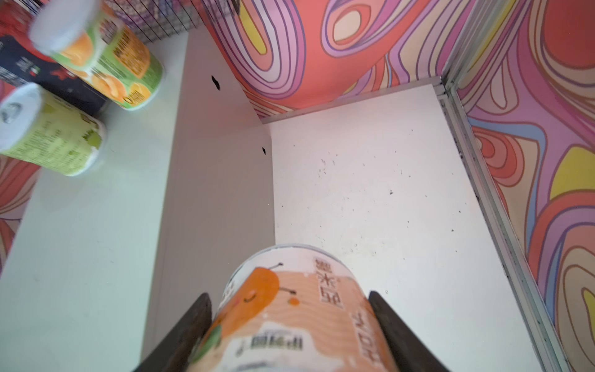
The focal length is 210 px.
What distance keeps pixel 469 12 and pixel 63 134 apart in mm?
712

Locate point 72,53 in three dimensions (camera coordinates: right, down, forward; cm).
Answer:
(-20.0, -11.6, 19.5)

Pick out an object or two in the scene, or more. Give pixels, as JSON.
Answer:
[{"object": "orange can", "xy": [299, 321]}]

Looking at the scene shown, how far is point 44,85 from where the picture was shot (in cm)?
23.0

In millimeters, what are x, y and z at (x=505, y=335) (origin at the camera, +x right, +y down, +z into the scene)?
(379, 242, 359)

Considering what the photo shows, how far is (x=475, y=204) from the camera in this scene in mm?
429

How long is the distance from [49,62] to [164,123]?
0.428ft

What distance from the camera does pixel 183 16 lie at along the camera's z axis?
0.297 meters

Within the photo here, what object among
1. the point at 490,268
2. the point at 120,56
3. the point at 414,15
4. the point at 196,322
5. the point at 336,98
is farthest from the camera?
the point at 336,98

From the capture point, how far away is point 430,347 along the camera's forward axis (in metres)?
0.380

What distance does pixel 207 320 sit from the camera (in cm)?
8.9

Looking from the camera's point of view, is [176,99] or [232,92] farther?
[232,92]

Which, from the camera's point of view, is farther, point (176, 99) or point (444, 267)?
point (444, 267)

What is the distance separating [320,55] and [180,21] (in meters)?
0.325

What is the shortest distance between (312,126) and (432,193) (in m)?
0.334

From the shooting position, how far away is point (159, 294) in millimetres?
183

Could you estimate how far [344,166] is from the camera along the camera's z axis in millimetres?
535

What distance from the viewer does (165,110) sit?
0.246 metres
